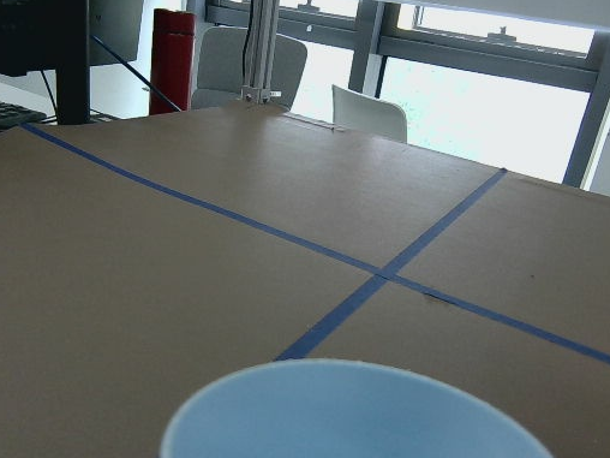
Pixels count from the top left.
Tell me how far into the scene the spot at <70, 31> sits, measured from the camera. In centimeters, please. 63.4 cm
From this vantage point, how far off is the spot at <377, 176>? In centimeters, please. 60.8 cm
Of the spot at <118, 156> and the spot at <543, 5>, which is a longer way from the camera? the spot at <543, 5>
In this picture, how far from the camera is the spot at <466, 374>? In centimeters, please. 29.2 cm
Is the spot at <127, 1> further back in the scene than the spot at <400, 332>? yes
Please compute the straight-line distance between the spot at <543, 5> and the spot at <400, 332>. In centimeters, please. 167.8 cm
